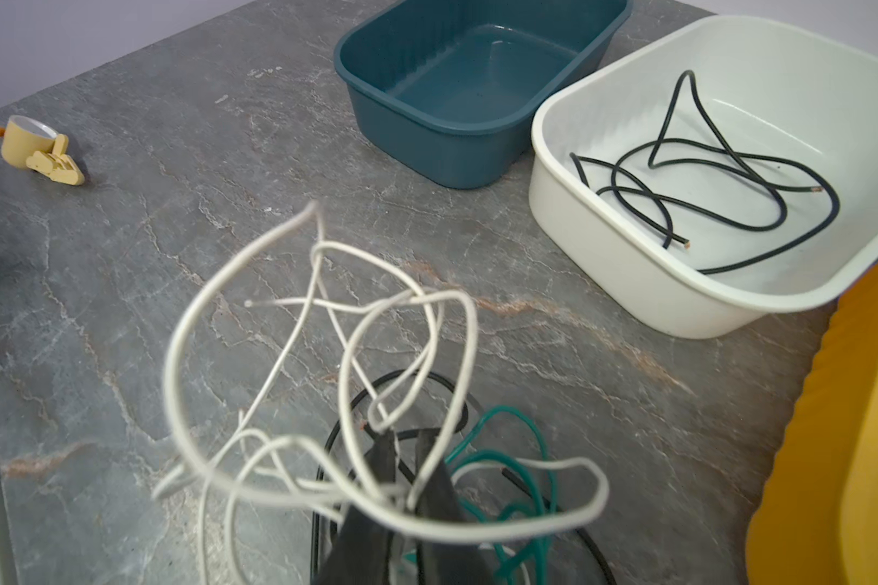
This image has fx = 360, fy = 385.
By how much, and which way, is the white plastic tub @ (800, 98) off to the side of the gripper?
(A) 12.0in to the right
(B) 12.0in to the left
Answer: (A) 12.0in to the right
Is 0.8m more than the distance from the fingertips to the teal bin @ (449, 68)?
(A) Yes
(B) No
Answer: (A) Yes
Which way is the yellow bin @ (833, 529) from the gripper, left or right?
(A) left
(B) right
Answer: (B) right
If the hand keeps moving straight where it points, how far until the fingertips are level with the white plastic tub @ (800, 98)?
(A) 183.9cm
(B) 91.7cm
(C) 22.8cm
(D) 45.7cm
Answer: (C) 22.8cm
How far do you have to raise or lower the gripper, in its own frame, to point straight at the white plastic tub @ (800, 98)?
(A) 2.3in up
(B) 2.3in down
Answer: (A) 2.3in up
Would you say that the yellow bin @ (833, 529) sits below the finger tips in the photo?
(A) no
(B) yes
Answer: (B) yes
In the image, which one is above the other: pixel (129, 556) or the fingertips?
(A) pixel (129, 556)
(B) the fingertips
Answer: (B) the fingertips
